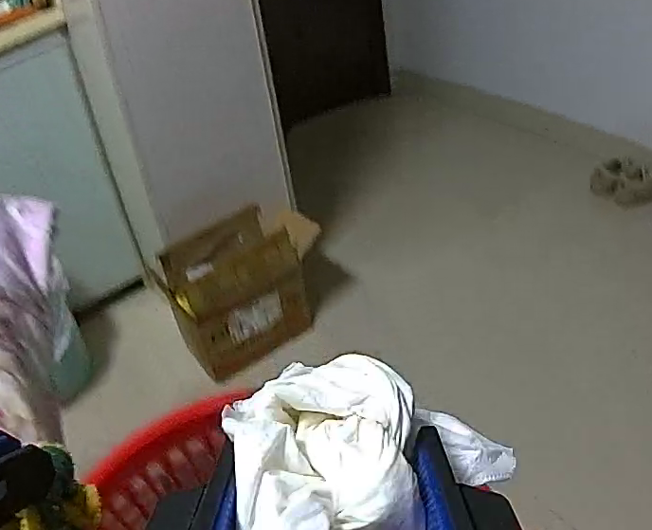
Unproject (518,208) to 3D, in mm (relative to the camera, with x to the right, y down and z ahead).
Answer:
(546, -166, 1595)

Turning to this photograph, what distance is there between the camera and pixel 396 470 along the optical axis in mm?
98

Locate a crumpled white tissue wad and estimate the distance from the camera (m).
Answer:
(329,442), 0.103 m

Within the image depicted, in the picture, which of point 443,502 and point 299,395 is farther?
point 299,395

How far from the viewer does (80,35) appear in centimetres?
103.0

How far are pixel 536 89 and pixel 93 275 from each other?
1580 millimetres

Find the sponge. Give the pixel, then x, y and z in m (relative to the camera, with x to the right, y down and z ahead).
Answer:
(45, 527), at (-0.094, 0.085, 0.163)

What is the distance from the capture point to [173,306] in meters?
1.151

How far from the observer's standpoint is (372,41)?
2.333m

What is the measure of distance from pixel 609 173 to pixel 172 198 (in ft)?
4.032

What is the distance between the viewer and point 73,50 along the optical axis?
112.7cm

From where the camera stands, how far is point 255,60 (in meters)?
1.120

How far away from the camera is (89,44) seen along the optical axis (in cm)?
100.1

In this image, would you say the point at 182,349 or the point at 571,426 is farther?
the point at 182,349

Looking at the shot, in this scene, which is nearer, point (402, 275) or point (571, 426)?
point (571, 426)

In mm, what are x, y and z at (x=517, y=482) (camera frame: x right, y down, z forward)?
(332, 371, 920)

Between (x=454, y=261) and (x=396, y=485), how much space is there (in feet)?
4.511

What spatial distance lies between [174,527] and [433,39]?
235.9 centimetres

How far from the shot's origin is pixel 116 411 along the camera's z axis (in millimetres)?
1178
